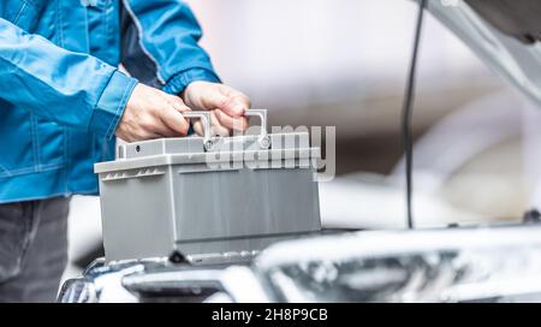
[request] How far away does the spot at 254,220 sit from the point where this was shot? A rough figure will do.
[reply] about 2.0 meters
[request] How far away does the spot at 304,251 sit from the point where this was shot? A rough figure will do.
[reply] about 1.8 meters
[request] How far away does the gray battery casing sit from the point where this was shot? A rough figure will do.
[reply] about 2.0 meters
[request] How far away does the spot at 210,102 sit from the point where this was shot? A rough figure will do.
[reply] about 2.3 meters
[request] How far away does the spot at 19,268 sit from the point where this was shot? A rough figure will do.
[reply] about 2.4 meters
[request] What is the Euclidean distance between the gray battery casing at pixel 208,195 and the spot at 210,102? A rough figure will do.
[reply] about 0.3 meters
